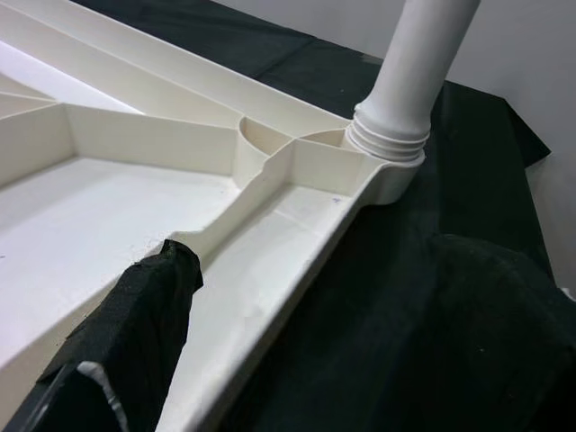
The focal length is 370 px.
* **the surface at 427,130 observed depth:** 0.245 meters.
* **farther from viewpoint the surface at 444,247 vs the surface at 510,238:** The surface at 510,238.
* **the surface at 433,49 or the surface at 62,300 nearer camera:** The surface at 62,300.
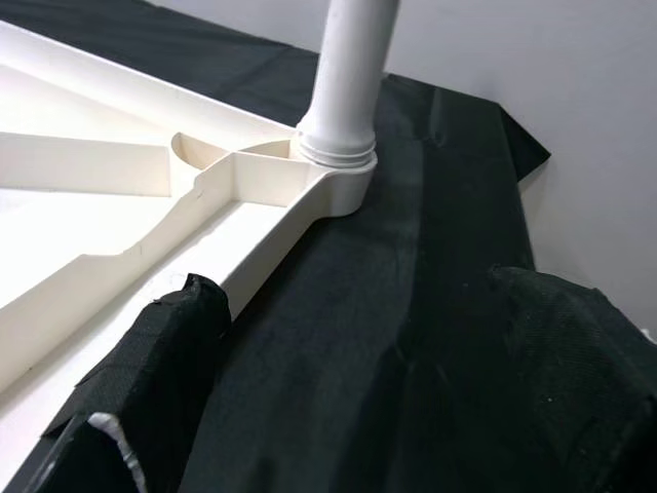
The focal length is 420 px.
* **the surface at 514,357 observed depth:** 0.091 meters.
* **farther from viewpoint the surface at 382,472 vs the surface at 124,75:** The surface at 124,75.
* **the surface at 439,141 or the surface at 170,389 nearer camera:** The surface at 170,389.
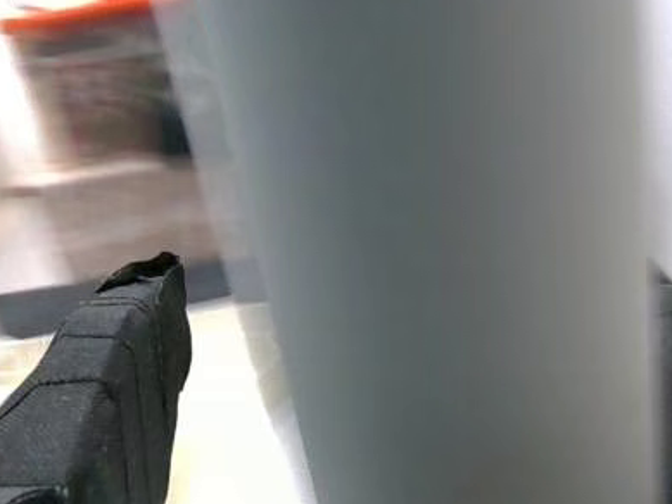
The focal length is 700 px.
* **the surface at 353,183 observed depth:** 0.049 meters.
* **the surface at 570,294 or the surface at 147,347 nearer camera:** The surface at 570,294.
